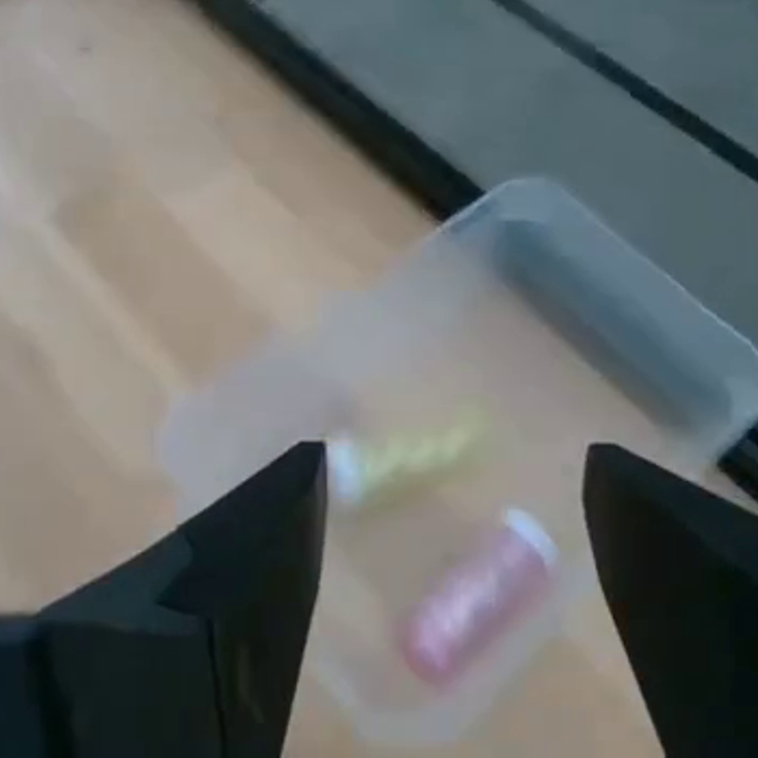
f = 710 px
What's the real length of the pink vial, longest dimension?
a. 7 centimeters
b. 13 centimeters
a.

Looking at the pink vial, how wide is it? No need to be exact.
3 centimeters

